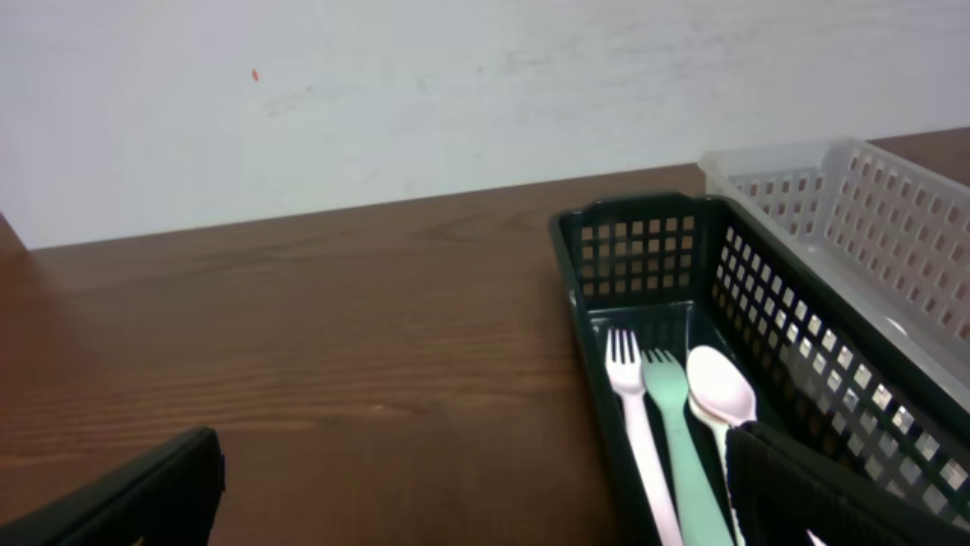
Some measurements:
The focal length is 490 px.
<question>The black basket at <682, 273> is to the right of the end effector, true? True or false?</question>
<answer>true</answer>
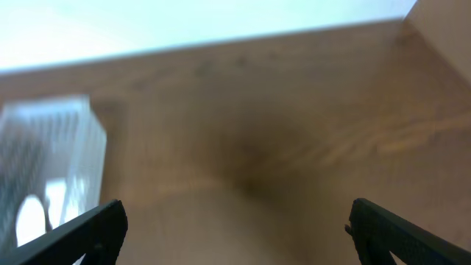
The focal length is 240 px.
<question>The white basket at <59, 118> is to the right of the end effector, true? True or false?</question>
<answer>false</answer>
